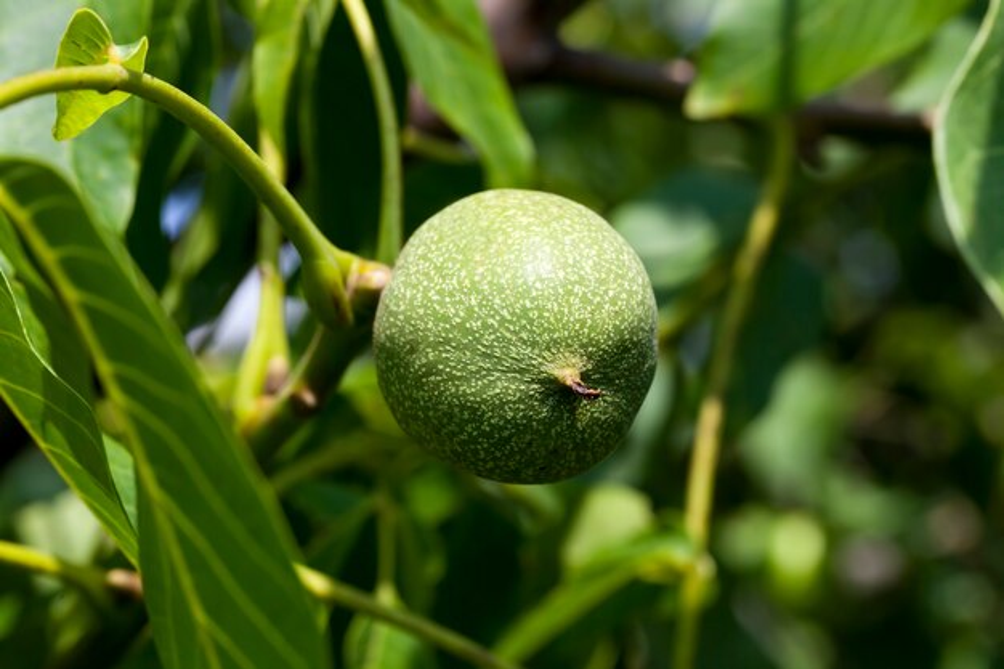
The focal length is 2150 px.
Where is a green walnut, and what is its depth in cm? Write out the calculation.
Pixel: (515, 337)
Edges: (502, 190), (531, 482)
Apparent size = sqrt((531 - 502)^2 + (482 - 190)^2) = 293 px
True size ≈ 4.5 cm
Distance from the camera = focal length * true size / apparent size = 2150 * 4.5 / 293 = 33.0 cm
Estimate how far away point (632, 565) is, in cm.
41.3
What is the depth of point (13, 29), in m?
0.367
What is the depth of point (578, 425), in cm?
33.1
